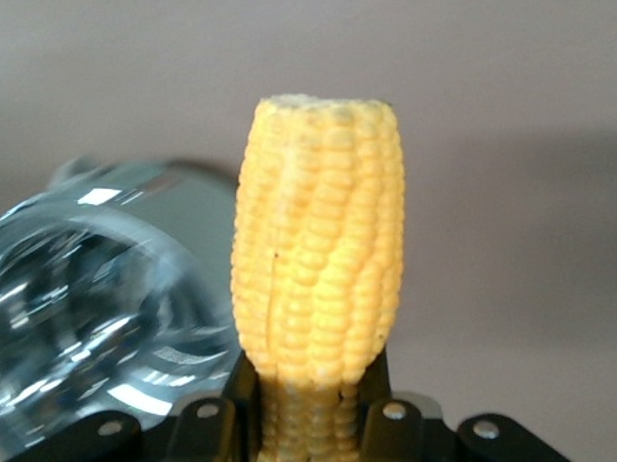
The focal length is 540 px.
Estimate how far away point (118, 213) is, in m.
0.342
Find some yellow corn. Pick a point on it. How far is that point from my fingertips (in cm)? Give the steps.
Where the fingertips would meet: at (317, 371), depth ≈ 16.4 cm
Yellow corn: at (320, 244), depth ≈ 12.5 cm
Forward = object depth - fingertip depth = 12.5 - 16.4 = -3.9 cm
Right of the fingertips ≈ 0.3 cm
Down from the fingertips ≈ -4.4 cm
Distance = √(forward² + right² + down²) = √((-3.9)² + 0.3² + (-4.4)²) = 5.9 cm
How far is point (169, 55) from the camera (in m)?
0.443
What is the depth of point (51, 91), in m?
0.474
